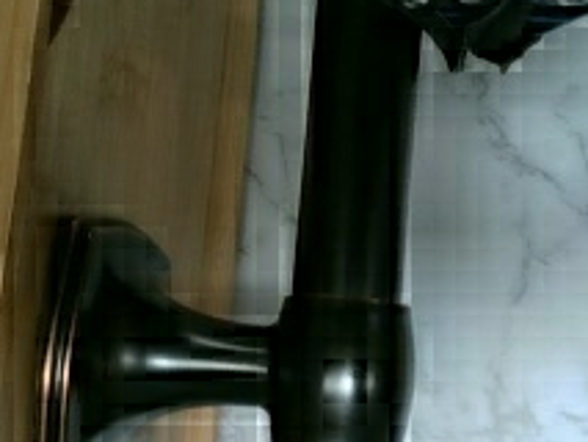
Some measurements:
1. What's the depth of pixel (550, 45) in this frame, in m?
0.225 metres.
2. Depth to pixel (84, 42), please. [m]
0.145 metres.
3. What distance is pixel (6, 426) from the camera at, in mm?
124 millimetres.
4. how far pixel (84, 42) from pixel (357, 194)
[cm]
5.3 centimetres.
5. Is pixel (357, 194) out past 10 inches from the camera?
Nope.
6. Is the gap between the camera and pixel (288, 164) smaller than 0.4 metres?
Yep.
